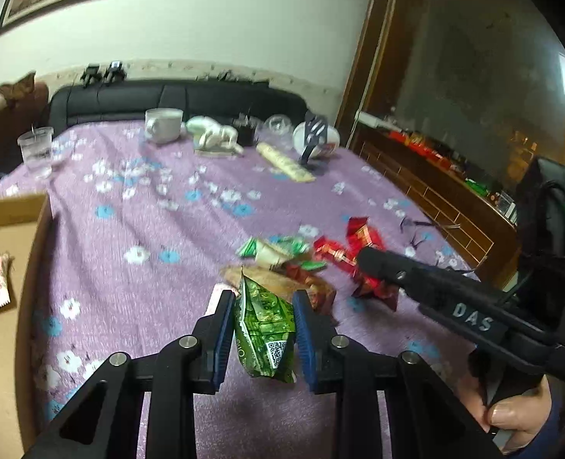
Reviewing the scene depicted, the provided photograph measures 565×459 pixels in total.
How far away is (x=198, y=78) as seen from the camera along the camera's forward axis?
130.3 centimetres

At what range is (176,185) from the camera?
314 mm

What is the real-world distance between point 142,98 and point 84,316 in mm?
1432

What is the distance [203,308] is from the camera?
181mm

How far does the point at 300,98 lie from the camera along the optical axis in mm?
1523

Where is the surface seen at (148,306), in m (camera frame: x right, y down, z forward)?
(-0.108, 0.062, 0.163)

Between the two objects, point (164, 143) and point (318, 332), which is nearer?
point (318, 332)

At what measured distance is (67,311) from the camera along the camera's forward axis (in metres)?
0.124

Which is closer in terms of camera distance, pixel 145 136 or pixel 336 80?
pixel 145 136

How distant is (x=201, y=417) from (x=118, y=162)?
40.4cm

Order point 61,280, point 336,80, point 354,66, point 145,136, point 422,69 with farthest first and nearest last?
1. point 336,80
2. point 354,66
3. point 422,69
4. point 145,136
5. point 61,280

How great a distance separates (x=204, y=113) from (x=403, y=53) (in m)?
1.382

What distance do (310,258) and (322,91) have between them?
187.2 centimetres

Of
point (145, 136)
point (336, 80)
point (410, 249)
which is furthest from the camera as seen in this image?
point (336, 80)

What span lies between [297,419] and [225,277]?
0.455 ft

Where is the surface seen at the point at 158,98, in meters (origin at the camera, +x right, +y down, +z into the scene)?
(-0.717, -0.793, 1.117)

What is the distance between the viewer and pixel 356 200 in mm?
430

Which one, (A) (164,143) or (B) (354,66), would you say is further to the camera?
(B) (354,66)

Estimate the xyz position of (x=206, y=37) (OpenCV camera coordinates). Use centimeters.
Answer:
(-48.1, -131.4, 116.1)

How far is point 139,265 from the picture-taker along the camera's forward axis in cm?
19.1

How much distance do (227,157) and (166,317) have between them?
355 mm

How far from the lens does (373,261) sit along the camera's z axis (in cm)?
15.4

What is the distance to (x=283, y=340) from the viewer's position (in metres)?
0.093
